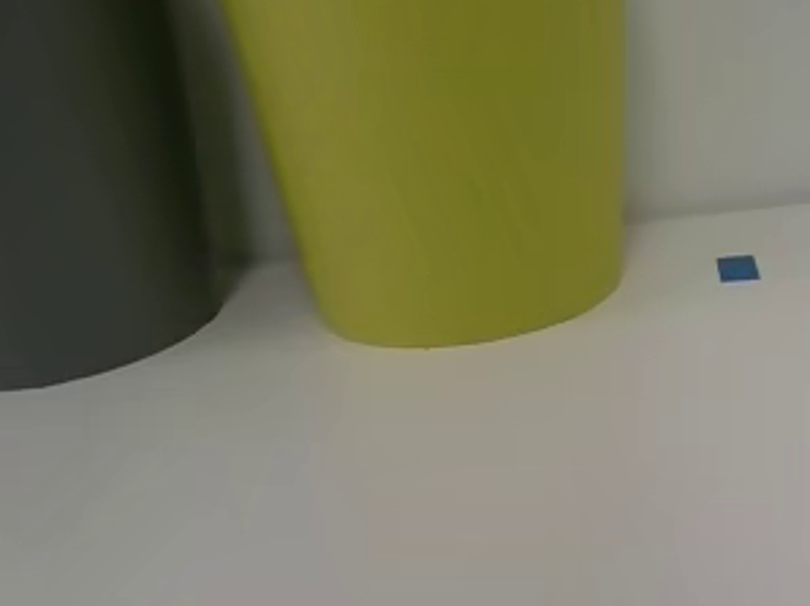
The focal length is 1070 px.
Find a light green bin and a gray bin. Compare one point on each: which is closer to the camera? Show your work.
Light green bin: at (430, 39), depth ≈ 42.1 cm
Gray bin: at (25, 148), depth ≈ 46.3 cm
Comparison: 42.1 < 46.3
Closer to the camera: light green bin
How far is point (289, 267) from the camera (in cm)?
63.8
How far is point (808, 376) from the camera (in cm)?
41.4
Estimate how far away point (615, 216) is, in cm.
51.5
